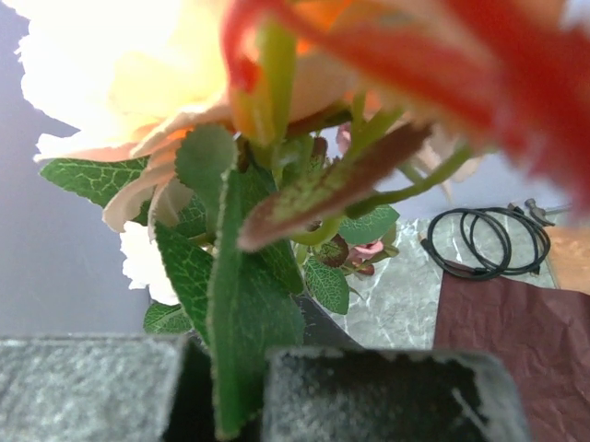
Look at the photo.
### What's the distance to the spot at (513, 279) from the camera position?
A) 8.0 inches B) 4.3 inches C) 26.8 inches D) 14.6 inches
C

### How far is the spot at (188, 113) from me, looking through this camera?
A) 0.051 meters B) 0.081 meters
B

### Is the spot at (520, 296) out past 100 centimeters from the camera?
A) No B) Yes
A

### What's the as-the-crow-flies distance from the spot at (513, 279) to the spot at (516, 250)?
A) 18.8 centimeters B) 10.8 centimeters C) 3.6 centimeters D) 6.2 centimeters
D

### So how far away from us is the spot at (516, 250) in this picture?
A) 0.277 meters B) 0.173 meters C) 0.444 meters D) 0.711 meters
D

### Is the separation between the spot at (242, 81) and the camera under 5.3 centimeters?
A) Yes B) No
B

